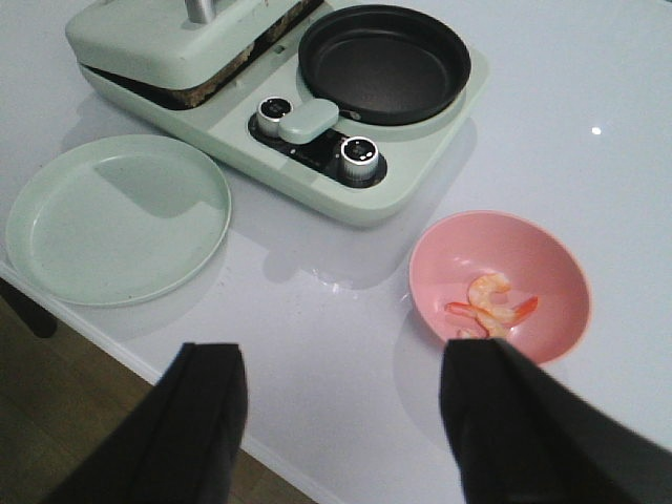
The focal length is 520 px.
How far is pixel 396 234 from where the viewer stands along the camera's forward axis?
0.47 meters

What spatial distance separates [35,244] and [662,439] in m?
0.52

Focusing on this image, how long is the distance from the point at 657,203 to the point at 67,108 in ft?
1.99

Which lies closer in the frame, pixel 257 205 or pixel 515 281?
pixel 515 281

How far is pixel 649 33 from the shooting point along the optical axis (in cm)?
67.3

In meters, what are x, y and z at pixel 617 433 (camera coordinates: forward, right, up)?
(0.079, 0.043, -0.029)

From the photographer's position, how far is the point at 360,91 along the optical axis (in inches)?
19.58

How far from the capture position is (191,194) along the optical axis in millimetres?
478

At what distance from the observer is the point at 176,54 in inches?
16.13

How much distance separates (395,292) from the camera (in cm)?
44.3

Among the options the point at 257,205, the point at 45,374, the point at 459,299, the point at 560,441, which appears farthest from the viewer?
the point at 45,374

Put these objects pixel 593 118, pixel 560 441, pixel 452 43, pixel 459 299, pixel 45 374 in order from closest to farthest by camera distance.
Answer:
pixel 560 441 < pixel 459 299 < pixel 452 43 < pixel 593 118 < pixel 45 374

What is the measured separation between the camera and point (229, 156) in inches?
18.26

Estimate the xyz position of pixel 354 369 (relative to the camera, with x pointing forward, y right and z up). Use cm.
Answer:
(40.3, 1.7, -10.1)

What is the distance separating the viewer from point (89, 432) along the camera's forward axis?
110.1 centimetres

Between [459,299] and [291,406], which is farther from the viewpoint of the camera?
[459,299]

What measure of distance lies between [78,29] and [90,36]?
1.9 centimetres

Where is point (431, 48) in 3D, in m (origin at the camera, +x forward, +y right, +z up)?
(0.531, 0.100, 0.195)

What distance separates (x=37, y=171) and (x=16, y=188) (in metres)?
0.03

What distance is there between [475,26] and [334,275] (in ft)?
1.35

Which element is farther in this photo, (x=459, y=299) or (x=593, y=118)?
(x=593, y=118)

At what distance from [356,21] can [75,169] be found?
1.033 ft

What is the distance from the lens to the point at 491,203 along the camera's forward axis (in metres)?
0.50
